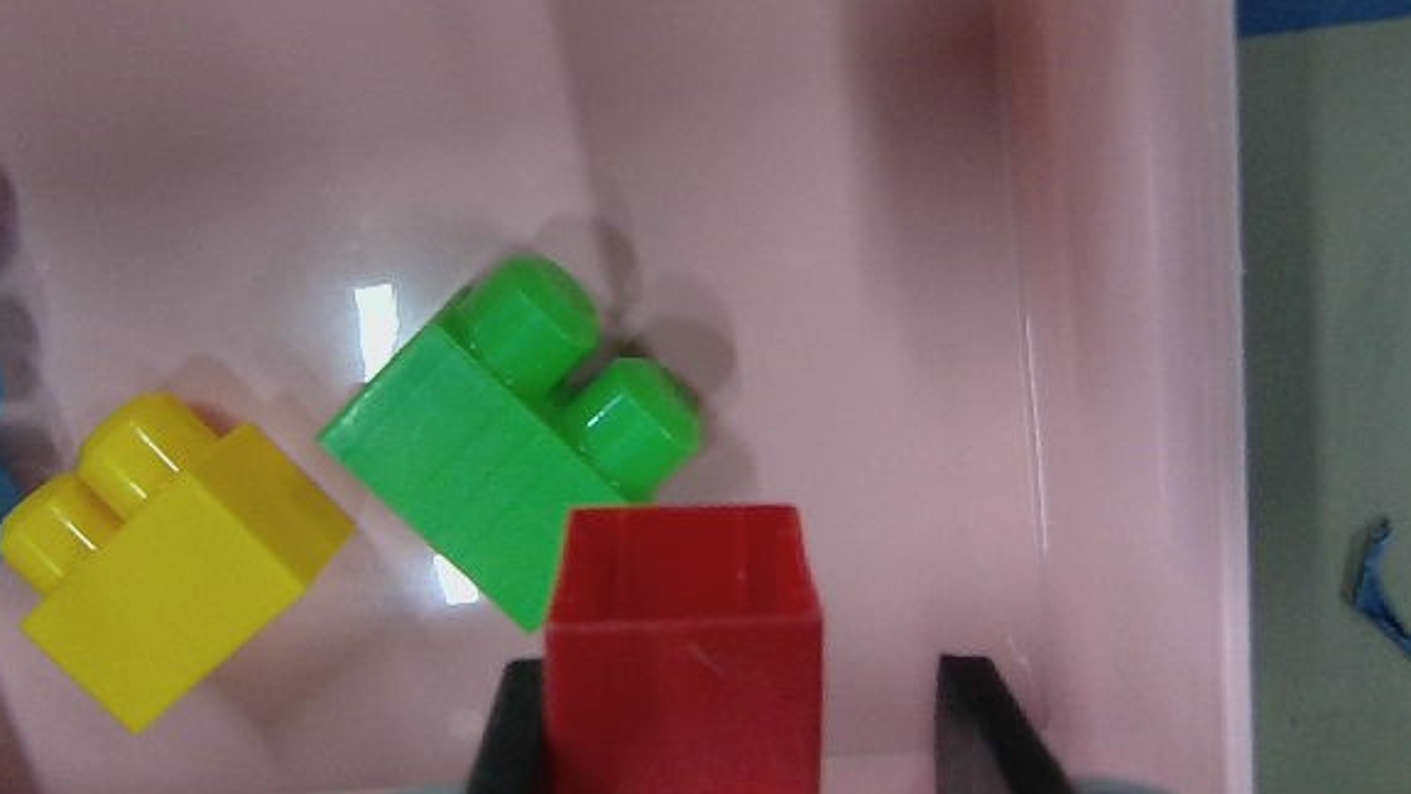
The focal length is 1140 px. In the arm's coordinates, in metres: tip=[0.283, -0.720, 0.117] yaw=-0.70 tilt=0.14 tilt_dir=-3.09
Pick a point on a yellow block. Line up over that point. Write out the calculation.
Yellow block: at (182, 535)
Where the gripper would land: (747, 719)
Gap right in the picture ≈ -0.128 m
Gap up in the picture ≈ -0.008 m (as if seen from straight overhead; perspective puts the point's pixel above the landing spot)
Picture right, in the arm's axes = (cos(yaw), sin(yaw)) = (cos(-0.70), sin(-0.70)) = (0.765, -0.644)
Picture up, in the arm's axes = (-sin(yaw), cos(yaw)) = (0.644, 0.765)
Move = gap right × picture right + gap up × picture up = -0.128 × (0.765, -0.644) + (-0.008) × (0.644, 0.765) = (-0.103, 0.076) m
Goal = tip + move = (0.283, -0.720) + (-0.103, 0.076) = (0.180, -0.644) m
Distance to move = √((-0.103)² + 0.076²) = 0.128 m
Lined up before moving (within 0.02 m)? 0.128 ≥ 0.02, so no
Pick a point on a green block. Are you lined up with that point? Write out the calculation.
Green block: at (476, 437)
Where the gripper would land: (747, 719)
Gap right in the picture ≈ -0.059 m
Gap up in the picture ≈ 0.016 m
Picture right, in the arm's axes = (cos(yaw), sin(yaw)) = (cos(-0.70), sin(-0.70)) = (0.765, -0.644)
Picture up, in the arm's axes = (-sin(yaw), cos(yaw)) = (0.644, 0.765)
Move = gap right × picture right + gap up × picture up = -0.059 × (0.765, -0.644) + 0.016 × (0.644, 0.765) = (-0.035, 0.050) m
Goal = tip + move = (0.283, -0.720) + (-0.035, 0.050) = (0.248, -0.670) m
Distance to move = √((-0.035)² + 0.050²) = 0.061 m
Lined up (within 0.02 m)? 0.061 ≥ 0.02, so no
